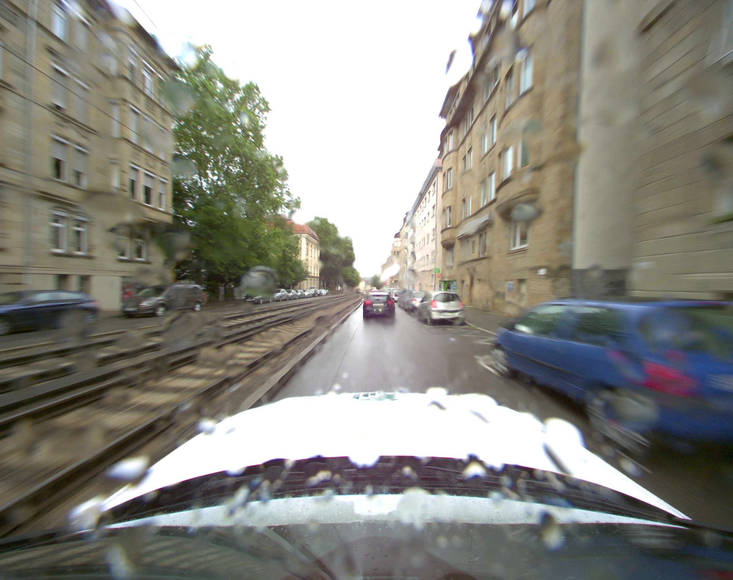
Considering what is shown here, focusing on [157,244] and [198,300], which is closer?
[198,300]

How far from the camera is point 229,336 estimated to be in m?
8.31

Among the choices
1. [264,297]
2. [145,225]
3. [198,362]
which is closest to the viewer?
[198,362]

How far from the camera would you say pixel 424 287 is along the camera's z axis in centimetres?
3789

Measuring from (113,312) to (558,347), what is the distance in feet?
69.4

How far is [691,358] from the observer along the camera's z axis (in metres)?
2.36

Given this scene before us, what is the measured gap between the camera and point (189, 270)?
25.4m

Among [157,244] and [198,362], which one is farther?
[157,244]

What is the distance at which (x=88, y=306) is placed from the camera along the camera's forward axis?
1111cm

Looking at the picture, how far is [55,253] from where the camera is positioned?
13.7m

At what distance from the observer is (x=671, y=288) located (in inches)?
246

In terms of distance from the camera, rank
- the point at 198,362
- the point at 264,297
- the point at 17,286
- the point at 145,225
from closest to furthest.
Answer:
1. the point at 198,362
2. the point at 17,286
3. the point at 145,225
4. the point at 264,297

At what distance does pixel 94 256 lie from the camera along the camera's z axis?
51.9 ft

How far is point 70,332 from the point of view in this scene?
941 centimetres

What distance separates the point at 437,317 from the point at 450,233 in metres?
13.9

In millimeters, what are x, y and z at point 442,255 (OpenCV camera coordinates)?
(7250, -3304, 28067)

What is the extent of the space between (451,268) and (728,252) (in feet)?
64.2

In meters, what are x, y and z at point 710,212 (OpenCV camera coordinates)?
(6.88, -1.51, 5.57)

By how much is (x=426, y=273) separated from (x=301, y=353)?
32.0m

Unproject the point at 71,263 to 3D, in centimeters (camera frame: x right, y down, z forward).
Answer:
(-1591, -129, 1453)

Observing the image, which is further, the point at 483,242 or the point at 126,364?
the point at 483,242

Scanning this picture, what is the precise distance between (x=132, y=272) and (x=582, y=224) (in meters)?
25.1

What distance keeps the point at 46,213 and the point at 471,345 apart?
2021 centimetres
